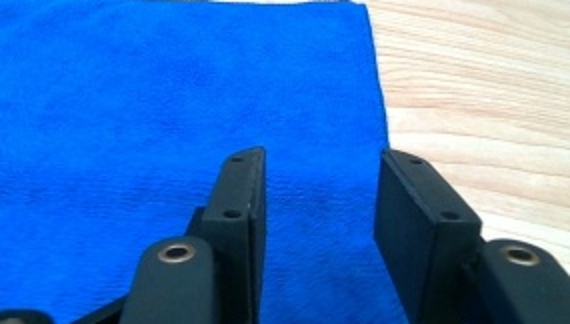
**Question:** Quick one: depth of the point at <425, 301>? Roughly is fine.
**Answer:** About 8 centimetres.

**Question:** Distance from camera to the point at <559, 23> minus distance to the point at <1, 151>: what is it? Roughly is fine.
**Answer:** About 7 centimetres.

**Question:** distance camera the cloth at <47, 131>
Roughly is fine.
**Answer:** About 19 centimetres.

**Question:** What's the length of the vector from the cloth at <47, 131> to the point at <1, 151>? Roughly is fine.
**Answer:** About 2 centimetres.

**Question:** Could you check if the point at <25, 81> is closer to the camera than 30 centimetres? (Y/N)
**Answer:** Y.

**Question:** Let me know the depth of the point at <295, 277>. Roughly is fine.
**Answer:** About 14 centimetres.

**Question:** Give me the range from the camera to the point at <33, 25>. Roughly is fine.
**Answer:** About 23 centimetres.

**Question:** What distance separates the point at <33, 25> from the point at <295, 277>? Roughly is fine.
**Answer:** About 20 centimetres.

